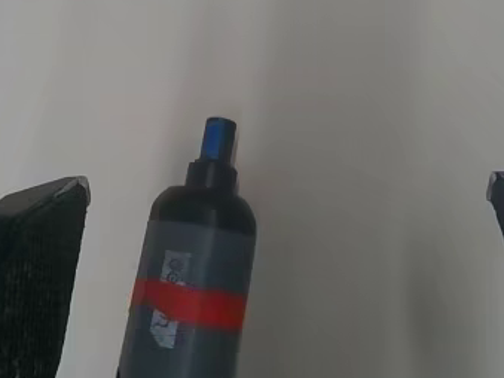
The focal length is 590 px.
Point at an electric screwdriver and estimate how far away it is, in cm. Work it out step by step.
Pixel: (191, 340)
Endpoints: (131, 302), (243, 319)
Apparent size = sqrt((243 - 131)^2 + (319 - 302)^2) = 113 px
Physical size: about 3.3 cm
Distance = focal length * physical size / apparent size = 590 * 3.3 / 113 = 17.2 cm
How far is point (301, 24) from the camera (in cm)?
22.2
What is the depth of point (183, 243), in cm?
16.7
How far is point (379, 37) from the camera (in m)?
0.21
